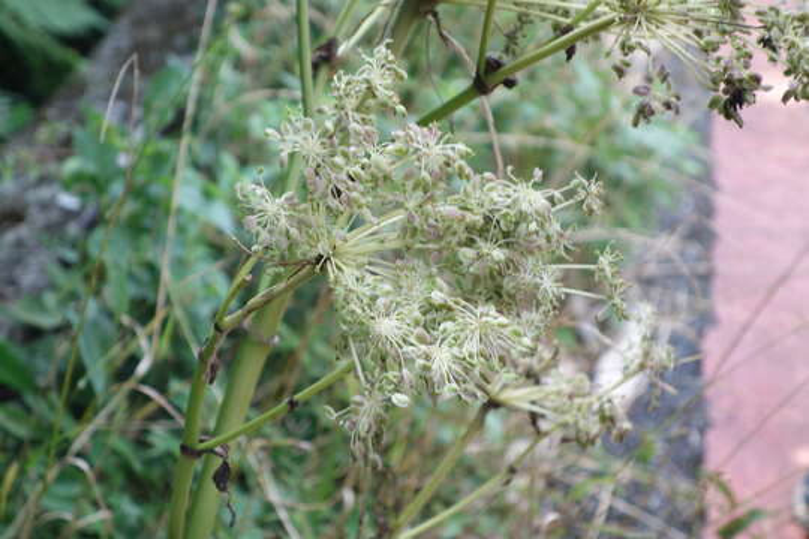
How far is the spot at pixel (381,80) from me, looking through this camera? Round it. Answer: 0.46 meters
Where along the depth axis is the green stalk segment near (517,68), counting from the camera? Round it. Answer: 0.48 meters
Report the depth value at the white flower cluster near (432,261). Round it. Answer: 0.47 meters
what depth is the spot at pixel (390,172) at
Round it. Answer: 0.46 meters
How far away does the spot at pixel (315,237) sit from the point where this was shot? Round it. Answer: 0.46 meters
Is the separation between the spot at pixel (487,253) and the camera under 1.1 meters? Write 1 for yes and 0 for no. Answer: 1
